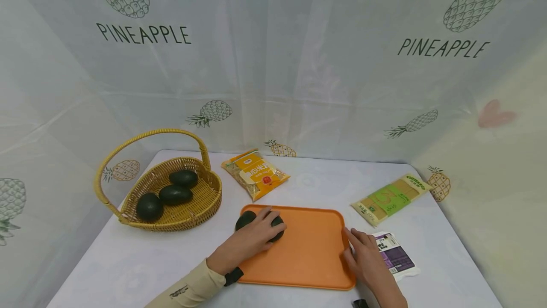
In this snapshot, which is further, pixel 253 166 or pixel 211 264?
pixel 253 166

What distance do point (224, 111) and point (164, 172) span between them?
295mm

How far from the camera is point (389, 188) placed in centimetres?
64.0

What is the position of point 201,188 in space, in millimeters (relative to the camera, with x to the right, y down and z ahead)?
(-237, 127, 639)

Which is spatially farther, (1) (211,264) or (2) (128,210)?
(2) (128,210)

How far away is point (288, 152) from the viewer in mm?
755

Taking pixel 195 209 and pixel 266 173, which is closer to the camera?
pixel 195 209

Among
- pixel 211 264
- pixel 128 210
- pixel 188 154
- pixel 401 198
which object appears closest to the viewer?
pixel 211 264

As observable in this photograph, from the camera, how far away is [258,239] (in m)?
0.402

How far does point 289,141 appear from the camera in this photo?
69.5cm

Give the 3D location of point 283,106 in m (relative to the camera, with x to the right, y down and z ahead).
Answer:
(0.030, -0.151, 0.557)

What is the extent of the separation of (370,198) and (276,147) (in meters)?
0.367

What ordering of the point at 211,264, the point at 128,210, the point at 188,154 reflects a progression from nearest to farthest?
the point at 211,264
the point at 128,210
the point at 188,154

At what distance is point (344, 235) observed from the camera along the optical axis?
532 millimetres

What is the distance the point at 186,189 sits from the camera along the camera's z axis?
0.586 meters

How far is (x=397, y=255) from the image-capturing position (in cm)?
50.2

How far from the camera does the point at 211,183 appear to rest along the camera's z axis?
63.0 centimetres

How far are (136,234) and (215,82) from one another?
0.492 metres

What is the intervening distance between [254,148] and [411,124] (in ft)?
1.727

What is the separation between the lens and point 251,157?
71.1cm

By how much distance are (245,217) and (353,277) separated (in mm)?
305

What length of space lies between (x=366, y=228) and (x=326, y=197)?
0.464 feet

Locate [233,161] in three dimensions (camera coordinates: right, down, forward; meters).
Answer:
(-0.143, 0.029, 0.708)
